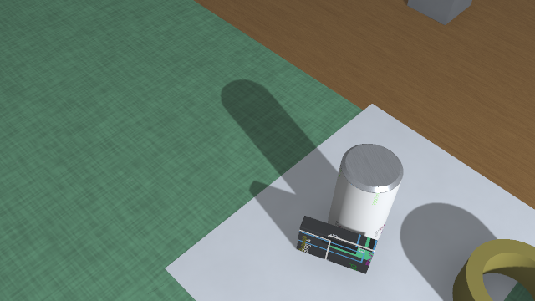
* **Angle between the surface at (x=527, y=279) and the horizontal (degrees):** 90
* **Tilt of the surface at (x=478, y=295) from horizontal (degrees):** 1
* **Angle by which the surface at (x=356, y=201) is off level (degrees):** 90
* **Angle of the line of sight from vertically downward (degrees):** 40
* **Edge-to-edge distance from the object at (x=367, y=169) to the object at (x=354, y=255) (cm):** 0.7
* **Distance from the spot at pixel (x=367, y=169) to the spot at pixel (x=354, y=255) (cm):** 10.4
